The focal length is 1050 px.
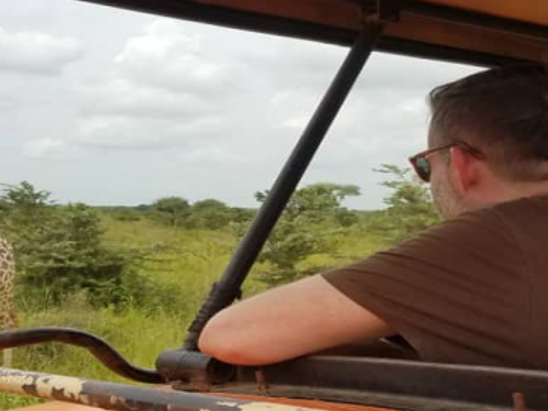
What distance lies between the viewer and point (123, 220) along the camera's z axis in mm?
17500

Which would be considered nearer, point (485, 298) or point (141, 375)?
point (485, 298)

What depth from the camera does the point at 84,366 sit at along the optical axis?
8640 mm

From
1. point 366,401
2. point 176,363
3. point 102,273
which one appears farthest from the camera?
point 102,273

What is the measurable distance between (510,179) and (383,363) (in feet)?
1.58

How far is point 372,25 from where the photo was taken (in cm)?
234

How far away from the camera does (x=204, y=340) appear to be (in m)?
1.76

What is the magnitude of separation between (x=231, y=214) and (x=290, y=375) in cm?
1731

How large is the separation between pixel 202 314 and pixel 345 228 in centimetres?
1319

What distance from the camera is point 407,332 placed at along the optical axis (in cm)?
165

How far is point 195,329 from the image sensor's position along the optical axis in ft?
6.88

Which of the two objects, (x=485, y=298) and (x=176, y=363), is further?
(x=176, y=363)

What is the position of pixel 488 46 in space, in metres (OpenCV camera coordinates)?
(0.57, -0.43, 2.80)

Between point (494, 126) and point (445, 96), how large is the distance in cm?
13

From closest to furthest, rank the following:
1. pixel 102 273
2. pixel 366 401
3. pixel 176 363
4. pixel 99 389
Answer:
pixel 99 389
pixel 366 401
pixel 176 363
pixel 102 273

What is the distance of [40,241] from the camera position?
12.7 m

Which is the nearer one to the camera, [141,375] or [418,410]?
[418,410]

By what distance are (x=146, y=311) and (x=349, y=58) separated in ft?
32.8

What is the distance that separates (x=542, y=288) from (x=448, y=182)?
0.41m

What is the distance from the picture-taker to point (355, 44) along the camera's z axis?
2.34 meters

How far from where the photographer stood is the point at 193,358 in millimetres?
1872

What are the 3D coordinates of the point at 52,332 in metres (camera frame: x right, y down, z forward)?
(-0.43, 0.25, 2.05)

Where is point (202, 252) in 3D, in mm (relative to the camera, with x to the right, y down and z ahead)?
(-1136, 745, 16811)
